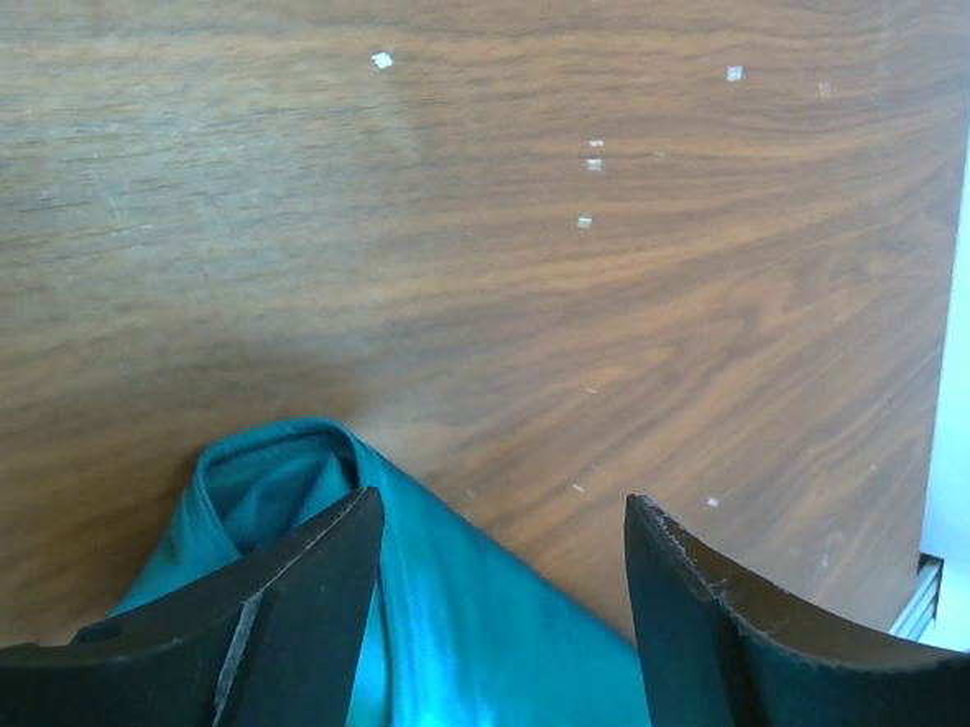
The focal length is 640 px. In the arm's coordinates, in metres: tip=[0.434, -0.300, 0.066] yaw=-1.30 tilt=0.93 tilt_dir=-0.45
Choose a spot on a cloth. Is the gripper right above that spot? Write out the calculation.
Cloth: pixel (490, 683)
Spot straight below the gripper: (400, 463)
Gap right in the picture ≈ 0.017 m
Gap up in the picture ≈ -0.067 m
Picture right, in the arm's axes = (cos(yaw), sin(yaw)) = (cos(-1.30), sin(-1.30)) = (0.267, -0.964)
Picture up, in the arm's axes = (-sin(yaw), cos(yaw)) = (0.964, 0.267)
Move = gap right * picture right + gap up * picture up = 0.017 * (0.267, -0.964) + (-0.067) * (0.964, 0.267) = (-0.060, -0.034) m
Goal = tip + move = (0.434, -0.300) + (-0.060, -0.034) = (0.374, -0.334) m
Distance to move = sqrt((-0.060)^2 + (-0.034)^2) = 0.069 m
Lined up (within 0.02 m)? 0.069 >= 0.02, so no
